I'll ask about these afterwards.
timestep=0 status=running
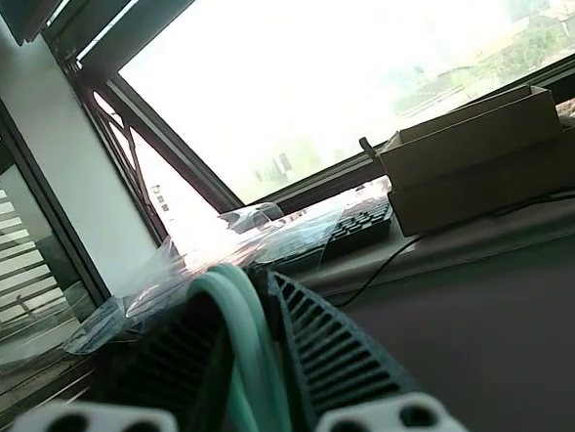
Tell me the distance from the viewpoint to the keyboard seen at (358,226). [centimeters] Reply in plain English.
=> It's roughly 49.6 centimeters from the lens.
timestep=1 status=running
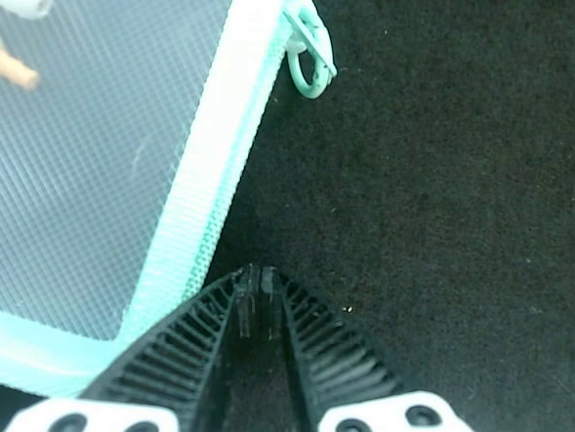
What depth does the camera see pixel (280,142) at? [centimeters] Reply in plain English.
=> Approximately 14.4 centimeters.
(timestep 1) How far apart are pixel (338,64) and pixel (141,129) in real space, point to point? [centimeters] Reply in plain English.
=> I'd say 6.7 centimeters.
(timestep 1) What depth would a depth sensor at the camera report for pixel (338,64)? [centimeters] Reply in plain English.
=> Around 14.5 centimeters.
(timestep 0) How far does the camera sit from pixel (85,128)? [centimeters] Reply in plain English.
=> Its depth is about 80.3 centimeters.
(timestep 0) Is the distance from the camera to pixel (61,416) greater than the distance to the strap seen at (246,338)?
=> no
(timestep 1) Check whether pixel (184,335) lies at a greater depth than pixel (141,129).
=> no
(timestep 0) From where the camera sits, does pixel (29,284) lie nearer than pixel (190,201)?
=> yes
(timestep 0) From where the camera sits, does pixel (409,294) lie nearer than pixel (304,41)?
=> yes
